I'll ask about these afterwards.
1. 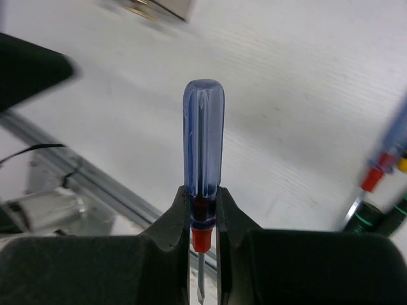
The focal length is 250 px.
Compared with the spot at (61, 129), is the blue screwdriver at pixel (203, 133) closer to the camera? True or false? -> True.
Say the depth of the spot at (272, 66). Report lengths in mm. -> 253 mm.
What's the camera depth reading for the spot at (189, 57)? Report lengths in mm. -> 289 mm.
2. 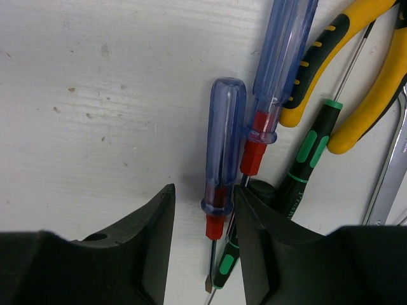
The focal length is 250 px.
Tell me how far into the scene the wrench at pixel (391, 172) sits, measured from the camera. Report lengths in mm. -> 168 mm.
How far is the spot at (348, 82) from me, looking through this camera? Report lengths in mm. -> 143 mm.
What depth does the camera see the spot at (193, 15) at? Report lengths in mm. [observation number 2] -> 125 mm.
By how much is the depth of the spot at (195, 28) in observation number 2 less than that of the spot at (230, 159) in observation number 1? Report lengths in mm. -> 160 mm.
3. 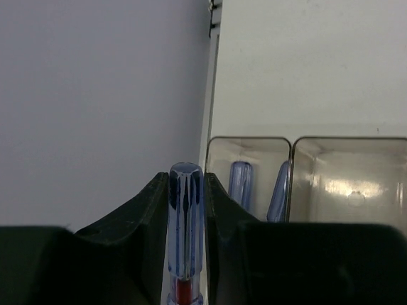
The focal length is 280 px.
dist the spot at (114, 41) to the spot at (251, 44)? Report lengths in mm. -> 151 mm.
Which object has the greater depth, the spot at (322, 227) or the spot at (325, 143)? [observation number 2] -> The spot at (322, 227).
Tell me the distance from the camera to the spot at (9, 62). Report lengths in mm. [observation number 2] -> 129 mm.
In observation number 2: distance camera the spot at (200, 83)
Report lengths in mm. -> 139 mm.
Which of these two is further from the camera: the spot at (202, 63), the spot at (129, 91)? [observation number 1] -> The spot at (129, 91).
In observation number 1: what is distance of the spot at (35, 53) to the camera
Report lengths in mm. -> 135 mm.
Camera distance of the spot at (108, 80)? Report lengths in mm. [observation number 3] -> 273 mm.
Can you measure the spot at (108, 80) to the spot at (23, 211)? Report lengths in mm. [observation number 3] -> 141 mm.
